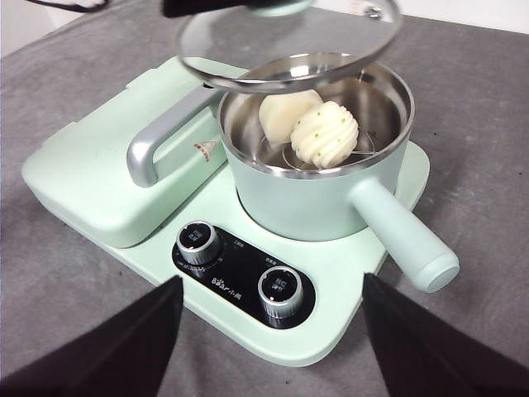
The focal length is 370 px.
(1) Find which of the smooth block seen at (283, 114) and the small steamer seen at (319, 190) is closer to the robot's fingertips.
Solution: The small steamer
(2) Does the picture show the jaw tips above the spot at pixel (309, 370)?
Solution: Yes
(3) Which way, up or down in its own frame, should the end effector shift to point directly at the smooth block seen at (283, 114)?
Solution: Up
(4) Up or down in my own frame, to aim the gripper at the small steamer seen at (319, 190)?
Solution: Down
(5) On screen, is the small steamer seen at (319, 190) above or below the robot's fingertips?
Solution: Above
